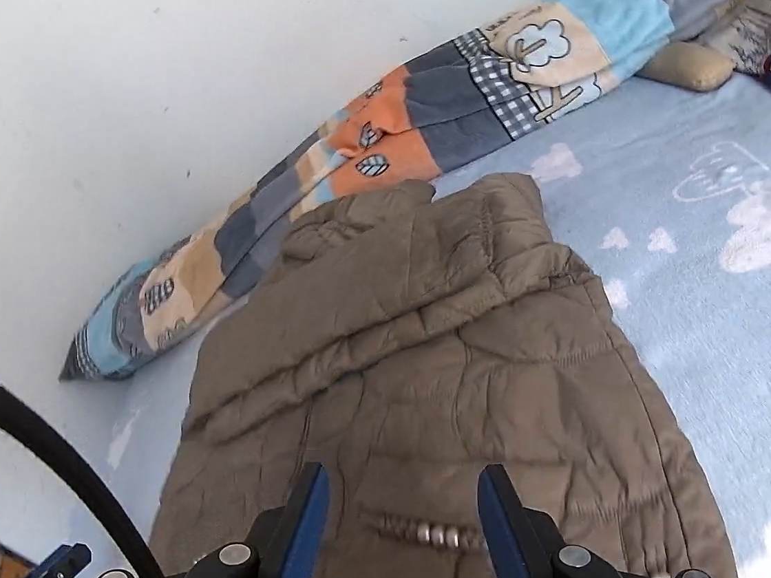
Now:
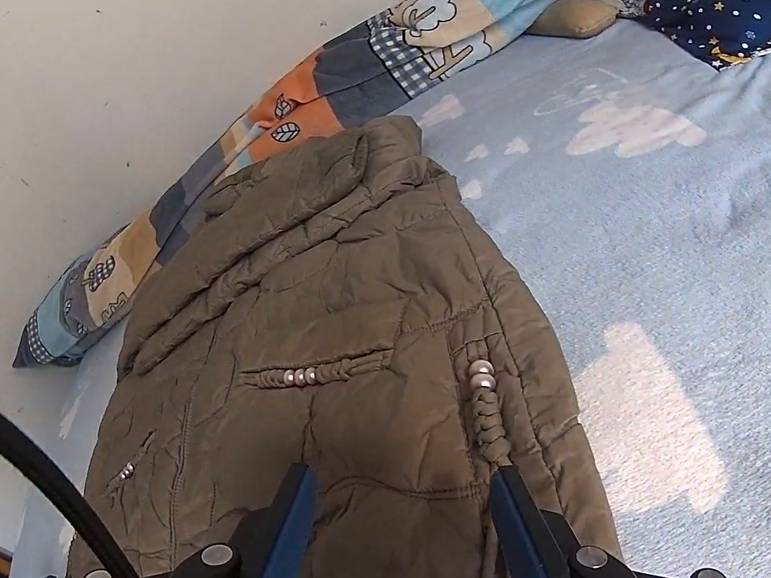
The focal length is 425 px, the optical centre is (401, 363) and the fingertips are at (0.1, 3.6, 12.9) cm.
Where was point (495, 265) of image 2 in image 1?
[677, 447]
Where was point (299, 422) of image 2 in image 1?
out of view
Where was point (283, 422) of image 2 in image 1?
out of view
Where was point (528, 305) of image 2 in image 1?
[709, 508]
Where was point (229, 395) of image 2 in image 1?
[341, 528]
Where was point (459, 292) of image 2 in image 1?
[636, 474]
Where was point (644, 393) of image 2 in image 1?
out of view
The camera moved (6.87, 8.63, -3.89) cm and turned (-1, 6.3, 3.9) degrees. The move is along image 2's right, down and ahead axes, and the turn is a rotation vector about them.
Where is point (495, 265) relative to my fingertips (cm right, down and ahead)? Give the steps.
Same point in image 1: (677, 447)
Lens distortion: too large to triangulate
Depth ≈ 23.5 cm
Right of the camera ≈ 5.4 cm
Down from the camera ≈ -5.6 cm
Offset = (right, down, depth) - fingertips = (5.4, -5.6, 23.5) - (0.1, 3.6, 12.9) = (5.3, -9.2, 10.6) cm
Between the fingers? no
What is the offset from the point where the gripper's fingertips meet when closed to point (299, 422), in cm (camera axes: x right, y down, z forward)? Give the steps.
Same point in image 1: out of view, so can't triangulate
Depth ≈ 24.3 cm
Right of the camera ≈ -6.0 cm
Down from the camera ≈ 3.5 cm
Offset = (right, down, depth) - fingertips = (-6.0, 3.5, 24.3) - (0.1, 3.6, 12.9) = (-6.1, -0.1, 11.4) cm
Between the fingers? no
